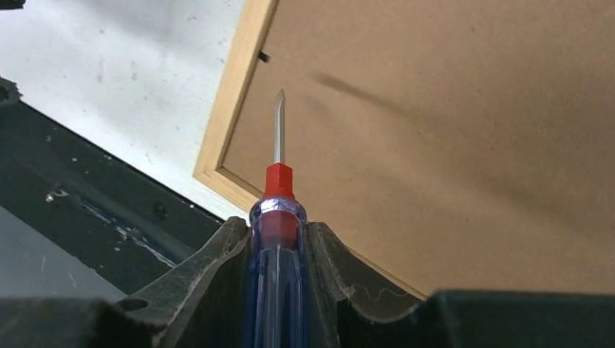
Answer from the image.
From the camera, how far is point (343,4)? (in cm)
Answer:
21.5 cm
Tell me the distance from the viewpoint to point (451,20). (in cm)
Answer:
19.9 cm
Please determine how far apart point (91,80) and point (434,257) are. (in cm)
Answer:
28.2 cm
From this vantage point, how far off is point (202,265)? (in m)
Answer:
0.095 m
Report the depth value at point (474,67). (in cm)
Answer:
20.1 cm
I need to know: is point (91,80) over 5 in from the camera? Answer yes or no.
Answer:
yes
